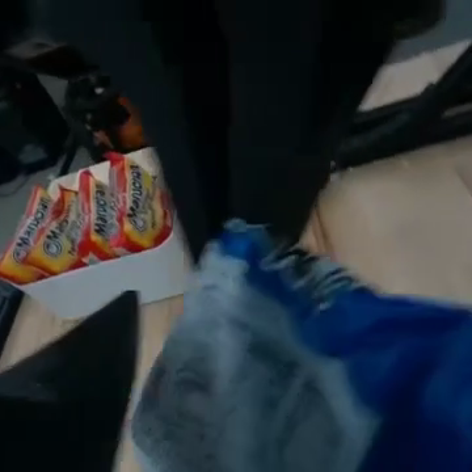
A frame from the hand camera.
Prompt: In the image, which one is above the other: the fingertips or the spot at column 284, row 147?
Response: the spot at column 284, row 147

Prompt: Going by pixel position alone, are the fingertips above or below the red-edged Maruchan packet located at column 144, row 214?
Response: below

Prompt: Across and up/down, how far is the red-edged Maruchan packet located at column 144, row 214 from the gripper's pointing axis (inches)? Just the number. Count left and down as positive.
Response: [+2.1, +2.6]

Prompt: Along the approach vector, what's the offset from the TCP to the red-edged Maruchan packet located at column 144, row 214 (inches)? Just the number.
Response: 12.2

